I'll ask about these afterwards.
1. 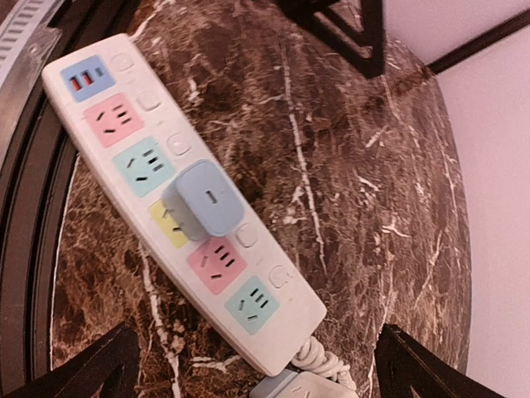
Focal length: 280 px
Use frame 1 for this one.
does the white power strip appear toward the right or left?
Left.
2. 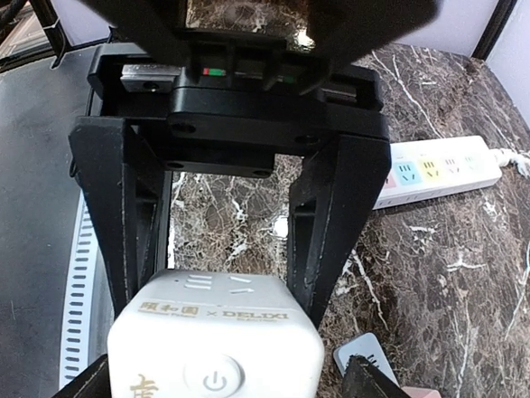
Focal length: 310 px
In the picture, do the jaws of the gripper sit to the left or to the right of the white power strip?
Left.
